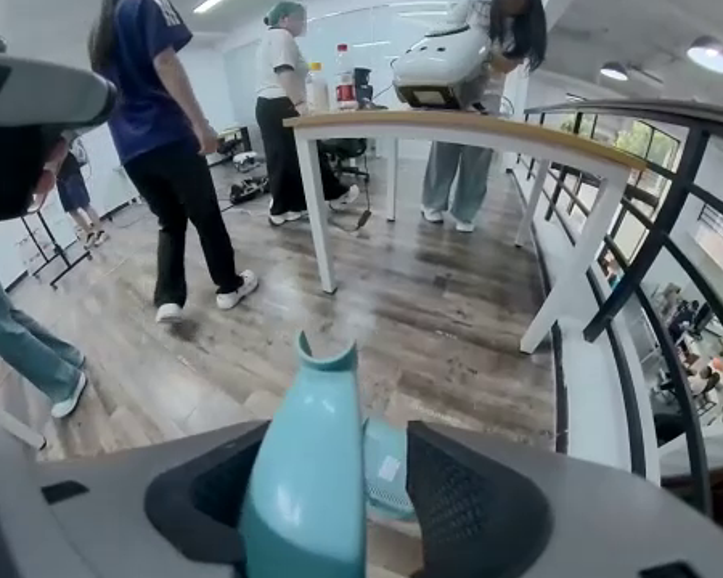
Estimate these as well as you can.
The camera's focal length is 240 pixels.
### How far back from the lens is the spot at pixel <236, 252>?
I'd estimate 1.55 m.

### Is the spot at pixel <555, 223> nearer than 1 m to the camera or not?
No

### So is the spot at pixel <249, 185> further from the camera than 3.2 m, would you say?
No

